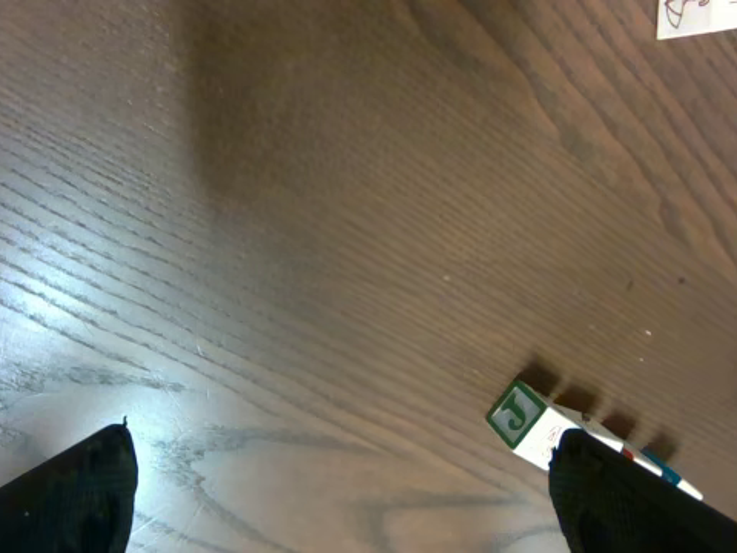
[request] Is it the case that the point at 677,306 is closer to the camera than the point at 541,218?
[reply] no
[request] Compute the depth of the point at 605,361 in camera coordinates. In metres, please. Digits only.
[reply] 0.301
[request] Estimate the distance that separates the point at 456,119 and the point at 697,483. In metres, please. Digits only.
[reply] 0.333
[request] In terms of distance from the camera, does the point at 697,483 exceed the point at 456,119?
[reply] yes
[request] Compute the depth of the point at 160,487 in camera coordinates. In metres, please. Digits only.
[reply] 0.231
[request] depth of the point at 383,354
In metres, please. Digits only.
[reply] 0.248
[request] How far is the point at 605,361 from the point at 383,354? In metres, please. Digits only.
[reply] 0.144
